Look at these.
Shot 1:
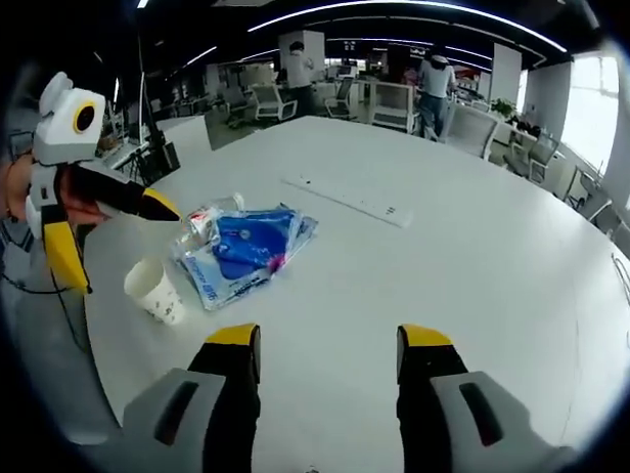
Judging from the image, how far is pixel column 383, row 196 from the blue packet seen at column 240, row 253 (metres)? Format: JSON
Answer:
{"value_m": 0.304}
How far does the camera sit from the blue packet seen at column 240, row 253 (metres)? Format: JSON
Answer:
{"value_m": 0.308}
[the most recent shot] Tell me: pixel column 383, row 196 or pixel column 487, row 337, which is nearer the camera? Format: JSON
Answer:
{"value": "pixel column 487, row 337"}
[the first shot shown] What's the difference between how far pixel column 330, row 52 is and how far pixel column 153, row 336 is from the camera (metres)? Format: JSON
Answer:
{"value_m": 2.505}
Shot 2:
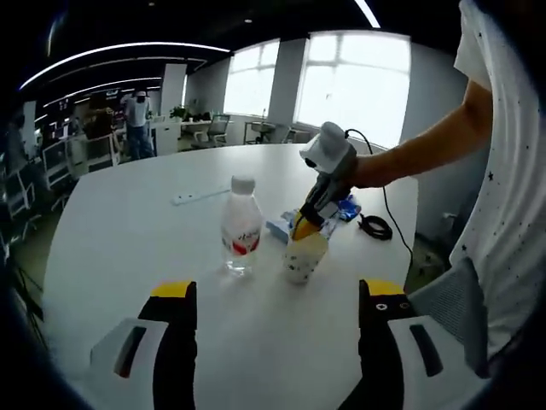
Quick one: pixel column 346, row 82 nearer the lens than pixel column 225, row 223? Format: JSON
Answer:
{"value": false}
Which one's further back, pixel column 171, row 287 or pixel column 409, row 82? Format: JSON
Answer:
{"value": "pixel column 409, row 82"}
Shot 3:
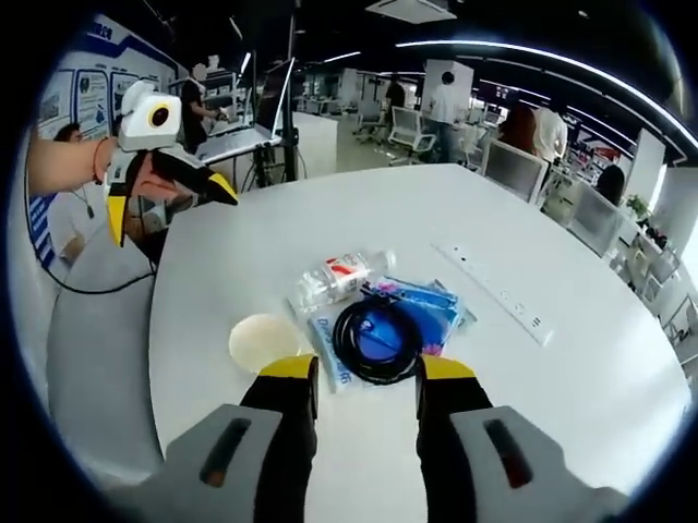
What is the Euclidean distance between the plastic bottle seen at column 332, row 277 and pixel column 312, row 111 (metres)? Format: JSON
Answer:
{"value_m": 5.750}
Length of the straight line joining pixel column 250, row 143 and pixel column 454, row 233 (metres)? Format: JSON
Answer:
{"value_m": 0.572}
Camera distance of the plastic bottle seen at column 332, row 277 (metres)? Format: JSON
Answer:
{"value_m": 0.309}
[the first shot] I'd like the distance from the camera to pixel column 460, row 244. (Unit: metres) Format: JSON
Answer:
{"value_m": 0.320}
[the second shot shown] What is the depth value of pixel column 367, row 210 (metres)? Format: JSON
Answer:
{"value_m": 0.601}
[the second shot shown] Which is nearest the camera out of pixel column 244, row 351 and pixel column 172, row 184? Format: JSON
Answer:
{"value": "pixel column 244, row 351"}
